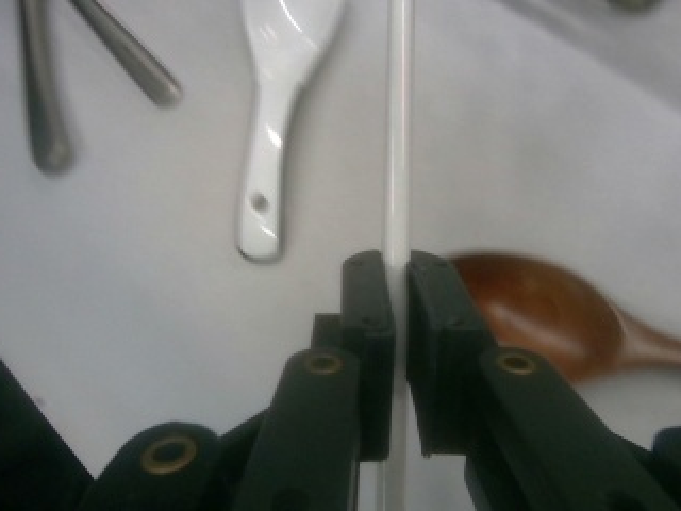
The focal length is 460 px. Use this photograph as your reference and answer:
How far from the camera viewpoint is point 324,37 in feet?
0.598

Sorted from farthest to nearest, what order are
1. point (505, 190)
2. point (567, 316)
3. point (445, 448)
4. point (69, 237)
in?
point (69, 237) → point (505, 190) → point (567, 316) → point (445, 448)

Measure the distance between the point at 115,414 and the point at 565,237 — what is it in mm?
172

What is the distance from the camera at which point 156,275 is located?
0.180 metres

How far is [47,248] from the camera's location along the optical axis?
19.1 cm

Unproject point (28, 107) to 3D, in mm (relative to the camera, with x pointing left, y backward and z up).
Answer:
(137, -206, 65)

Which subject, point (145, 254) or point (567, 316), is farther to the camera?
point (145, 254)

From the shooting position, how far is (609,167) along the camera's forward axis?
6.43 inches

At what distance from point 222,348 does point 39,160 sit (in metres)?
0.116

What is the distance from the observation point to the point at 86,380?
0.570ft

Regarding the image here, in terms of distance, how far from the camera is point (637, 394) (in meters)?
0.144

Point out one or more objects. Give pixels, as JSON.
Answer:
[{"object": "white chopstick", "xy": [396, 137]}]

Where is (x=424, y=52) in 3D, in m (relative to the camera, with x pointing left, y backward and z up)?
(-0.034, -0.186, 0.082)

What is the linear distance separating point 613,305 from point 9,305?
0.729 feet

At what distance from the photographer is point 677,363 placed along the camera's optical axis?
0.439 ft

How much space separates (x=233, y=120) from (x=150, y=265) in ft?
0.221

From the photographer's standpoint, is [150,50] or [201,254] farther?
[150,50]

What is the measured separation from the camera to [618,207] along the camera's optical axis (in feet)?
0.522
